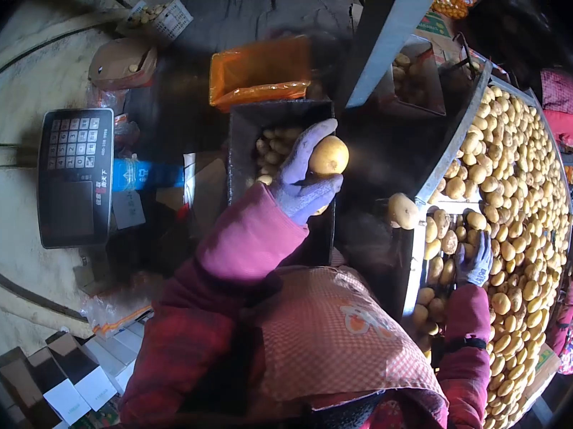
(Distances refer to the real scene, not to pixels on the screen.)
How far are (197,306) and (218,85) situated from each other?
2.091ft

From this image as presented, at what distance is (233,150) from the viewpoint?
19.97 inches

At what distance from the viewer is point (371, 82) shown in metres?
0.37

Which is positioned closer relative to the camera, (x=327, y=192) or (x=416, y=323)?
(x=327, y=192)

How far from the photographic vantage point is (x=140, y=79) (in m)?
1.23

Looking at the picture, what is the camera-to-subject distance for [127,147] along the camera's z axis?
1.40 m

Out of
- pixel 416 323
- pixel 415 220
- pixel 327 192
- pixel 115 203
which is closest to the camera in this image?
pixel 327 192

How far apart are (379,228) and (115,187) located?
0.61 metres

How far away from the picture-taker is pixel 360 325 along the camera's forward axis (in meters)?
0.20

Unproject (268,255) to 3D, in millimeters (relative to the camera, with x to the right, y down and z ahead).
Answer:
(-20, 45, 240)

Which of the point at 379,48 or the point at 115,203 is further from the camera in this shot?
the point at 115,203

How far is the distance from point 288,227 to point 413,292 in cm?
30.5

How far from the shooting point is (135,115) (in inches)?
55.29

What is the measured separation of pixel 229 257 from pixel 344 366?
160 millimetres

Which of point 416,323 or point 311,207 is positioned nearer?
point 311,207

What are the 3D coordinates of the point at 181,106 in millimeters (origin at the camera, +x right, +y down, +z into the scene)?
(-726, -758, 1276)

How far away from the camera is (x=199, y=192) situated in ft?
2.40

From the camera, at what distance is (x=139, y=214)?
1.35 m

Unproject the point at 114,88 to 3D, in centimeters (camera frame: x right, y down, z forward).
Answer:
(-148.2, -111.0, 122.4)

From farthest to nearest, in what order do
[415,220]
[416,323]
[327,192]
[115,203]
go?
[115,203], [416,323], [415,220], [327,192]

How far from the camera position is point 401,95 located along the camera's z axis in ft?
2.08

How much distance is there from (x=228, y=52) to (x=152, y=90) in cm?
131.7

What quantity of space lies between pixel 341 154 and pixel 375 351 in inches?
8.10
